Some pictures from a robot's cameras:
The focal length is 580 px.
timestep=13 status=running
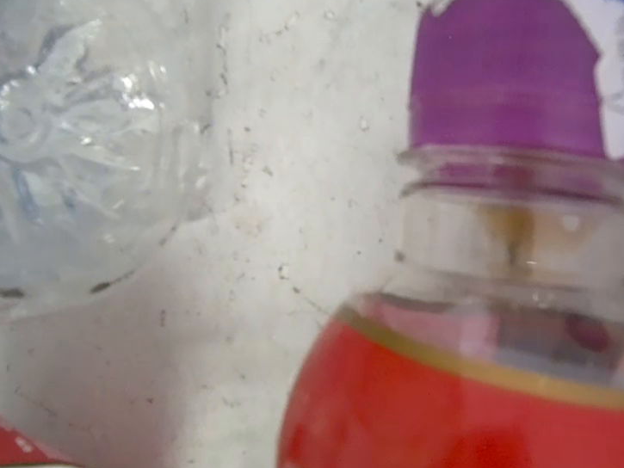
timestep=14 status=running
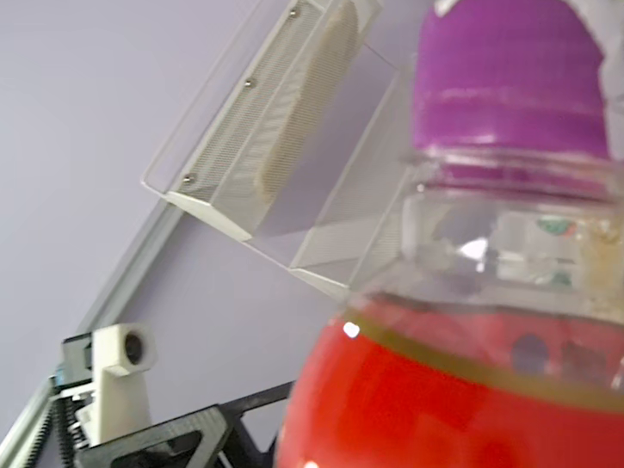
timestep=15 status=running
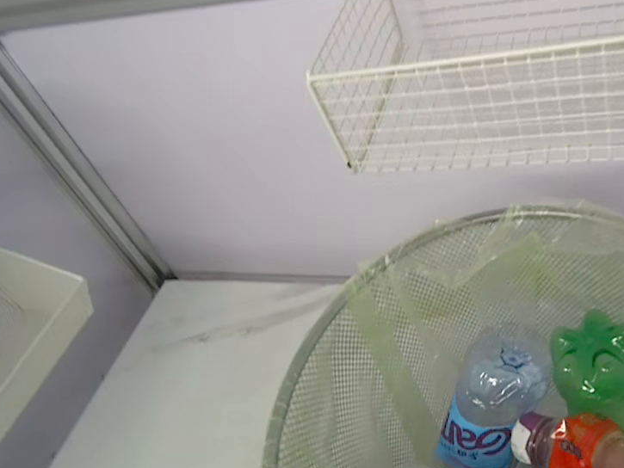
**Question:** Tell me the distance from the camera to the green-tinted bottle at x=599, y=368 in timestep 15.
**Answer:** about 34.1 cm

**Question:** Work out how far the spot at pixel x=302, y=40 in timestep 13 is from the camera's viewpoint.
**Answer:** about 12.5 cm

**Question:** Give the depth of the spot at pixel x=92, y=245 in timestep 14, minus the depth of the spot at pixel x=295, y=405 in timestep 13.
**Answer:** 67.8 cm

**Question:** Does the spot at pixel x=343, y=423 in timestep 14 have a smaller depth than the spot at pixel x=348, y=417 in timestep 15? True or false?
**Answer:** true

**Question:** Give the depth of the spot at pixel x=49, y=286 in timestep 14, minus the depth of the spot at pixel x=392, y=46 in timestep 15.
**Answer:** 25.0 cm

